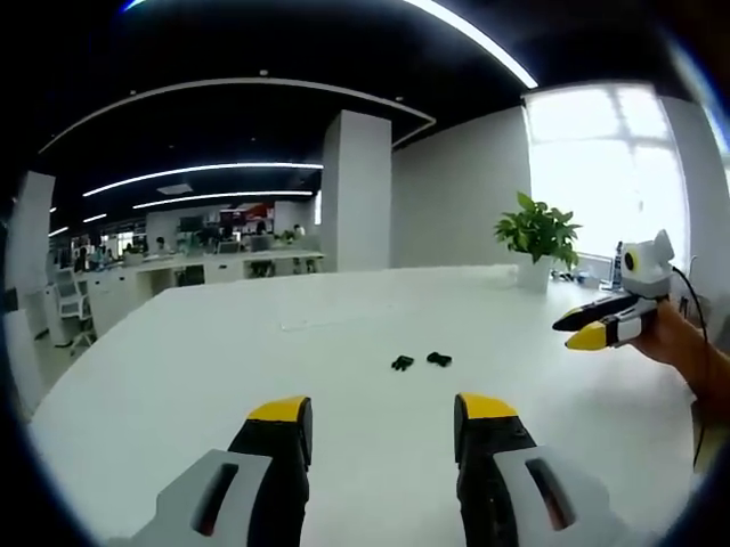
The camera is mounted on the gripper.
Q: Which of these is closer to the viewer: the potted plant at (538,235) or the point at (227,202)?
A: potted plant at (538,235)
Q: How far apart, point to point, are the point at (299,361) and the potted plant at (538,235), in feet? A rough figure will do.
A: 3
Q: How much distance separates the camera from the point at (451,211), in feet? A rough figure will do.
A: 9
Q: How far from the camera would you say the point at (300,293) is, in feet? A rough figure will do.
A: 2
Q: Hey, which is nearer the camera, the point at (299,361) or the point at (264,243)?
A: point at (299,361)
